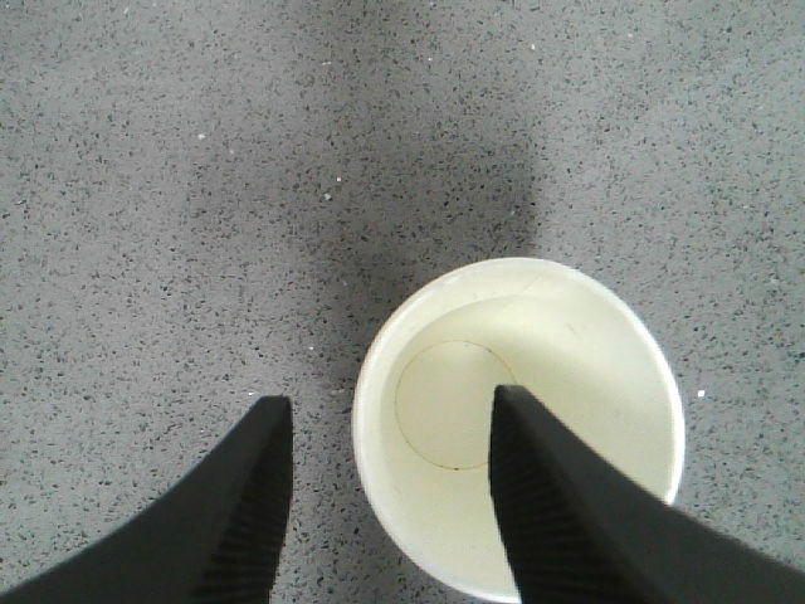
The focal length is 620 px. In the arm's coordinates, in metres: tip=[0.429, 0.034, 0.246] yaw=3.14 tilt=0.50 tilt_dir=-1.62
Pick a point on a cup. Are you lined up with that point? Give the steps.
Cup: pixel (532, 324)
Where the gripper would land: (381, 402)
Error right in the image ≈ 0.052 m
Error up in the image ≈ 0.023 m
Image right, in the arm's axes = (cos(yaw), sin(yaw)) = (cos(3.14), sin(3.14)) = (-1.000, 0.002)
Image up, in the arm's axes = (-sin(yaw), cos(yaw)) = (-0.002, -1.000)
Move = error right × image right + error up × image up = 0.052 × (-1.000, 0.002) + 0.023 × (-0.002, -1.000) = (-0.052, -0.023) m
Goal = tip + move = (0.429, 0.034) + (-0.052, -0.023) = (0.377, 0.011) m
Length of the move = √((-0.052)² + (-0.023)²) = 0.057 m
Lined up (within 0.02 m)? 0.057 ≥ 0.02, so no
